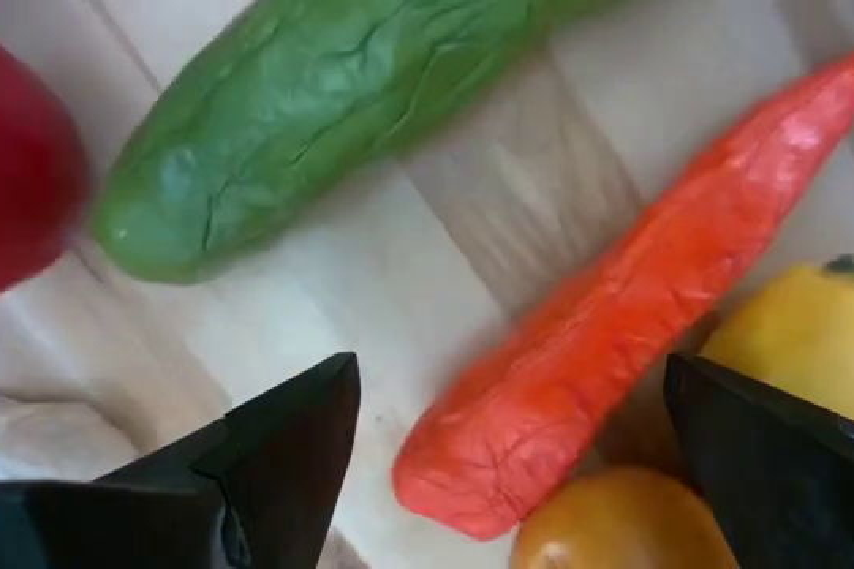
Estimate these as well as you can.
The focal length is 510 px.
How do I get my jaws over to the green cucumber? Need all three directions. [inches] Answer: Estimate: 1.3 inches to the left, 2.4 inches up and 0.0 inches back.
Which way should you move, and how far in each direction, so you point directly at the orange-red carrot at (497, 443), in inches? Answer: Slide 0.1 inches to the left and 0.7 inches down.
